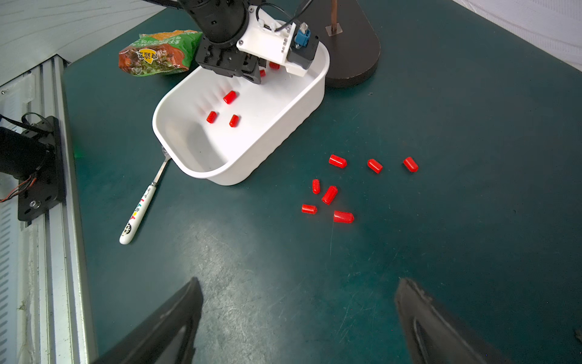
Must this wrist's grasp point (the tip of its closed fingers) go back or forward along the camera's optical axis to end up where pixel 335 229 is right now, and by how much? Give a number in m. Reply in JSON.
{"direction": "forward", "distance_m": 0.168}

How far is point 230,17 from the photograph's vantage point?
222mm

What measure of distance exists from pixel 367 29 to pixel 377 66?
0.217 ft

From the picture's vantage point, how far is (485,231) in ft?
0.78

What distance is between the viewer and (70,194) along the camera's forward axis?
13.37 inches

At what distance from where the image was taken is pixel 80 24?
487mm

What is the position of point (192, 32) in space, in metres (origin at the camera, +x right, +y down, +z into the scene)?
(-0.209, -0.277, 0.414)

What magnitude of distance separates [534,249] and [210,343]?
37.7 cm

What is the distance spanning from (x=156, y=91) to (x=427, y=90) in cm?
49.8

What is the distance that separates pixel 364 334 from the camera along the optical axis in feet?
0.72

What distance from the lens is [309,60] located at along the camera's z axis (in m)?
0.25

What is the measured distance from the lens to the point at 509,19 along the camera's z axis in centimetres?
34.4

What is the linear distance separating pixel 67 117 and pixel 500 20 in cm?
83.9

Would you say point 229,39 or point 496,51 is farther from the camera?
point 496,51

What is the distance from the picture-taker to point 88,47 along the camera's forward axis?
0.52 meters

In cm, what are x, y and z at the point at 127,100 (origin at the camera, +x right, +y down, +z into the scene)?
(-34.0, -14.7, 41.4)

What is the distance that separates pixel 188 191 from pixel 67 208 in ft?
0.69

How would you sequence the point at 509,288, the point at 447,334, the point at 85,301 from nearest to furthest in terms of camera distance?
1. the point at 447,334
2. the point at 509,288
3. the point at 85,301

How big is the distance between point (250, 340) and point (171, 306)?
0.659 feet

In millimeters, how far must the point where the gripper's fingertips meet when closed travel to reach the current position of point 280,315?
172

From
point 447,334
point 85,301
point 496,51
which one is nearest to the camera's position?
point 447,334

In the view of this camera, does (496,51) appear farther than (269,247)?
Yes

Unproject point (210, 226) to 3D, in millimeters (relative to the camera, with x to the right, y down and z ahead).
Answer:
(-119, 63, 288)

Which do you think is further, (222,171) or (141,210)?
(141,210)

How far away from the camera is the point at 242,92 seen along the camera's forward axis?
0.37m

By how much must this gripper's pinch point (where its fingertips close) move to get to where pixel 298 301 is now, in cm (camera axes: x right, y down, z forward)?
(0.4, 8.3, 14.4)

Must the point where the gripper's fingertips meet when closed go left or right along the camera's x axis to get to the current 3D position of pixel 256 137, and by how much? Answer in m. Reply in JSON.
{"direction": "left", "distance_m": 0.049}
